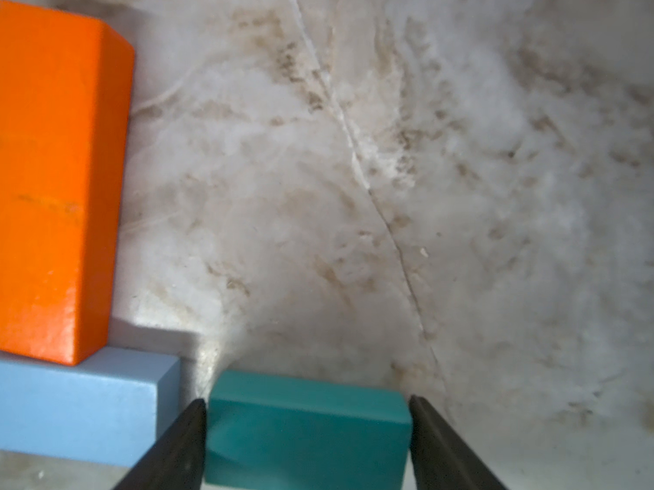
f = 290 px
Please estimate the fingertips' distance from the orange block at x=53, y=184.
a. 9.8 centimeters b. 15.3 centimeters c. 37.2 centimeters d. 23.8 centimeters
a.

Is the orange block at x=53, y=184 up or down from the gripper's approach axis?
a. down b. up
b.

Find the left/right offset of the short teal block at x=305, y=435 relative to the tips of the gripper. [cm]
Left by 0.2 centimeters

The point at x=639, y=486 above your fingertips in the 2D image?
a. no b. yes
a.

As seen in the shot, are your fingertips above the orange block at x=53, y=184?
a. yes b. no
b.

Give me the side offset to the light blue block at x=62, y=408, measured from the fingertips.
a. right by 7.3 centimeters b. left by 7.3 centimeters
b.

